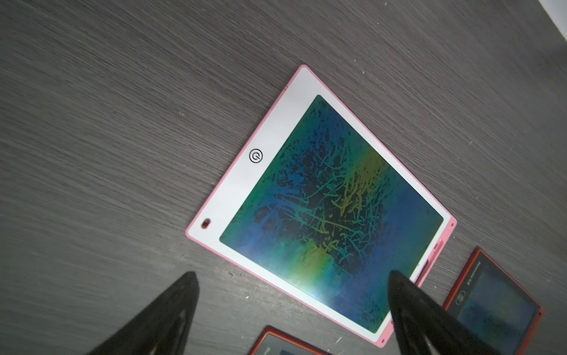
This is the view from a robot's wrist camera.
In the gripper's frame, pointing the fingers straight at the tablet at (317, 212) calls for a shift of 3.4 cm to the right and 4.5 cm down.
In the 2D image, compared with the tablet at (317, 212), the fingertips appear lower.
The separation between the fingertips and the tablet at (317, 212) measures 12.5 cm.
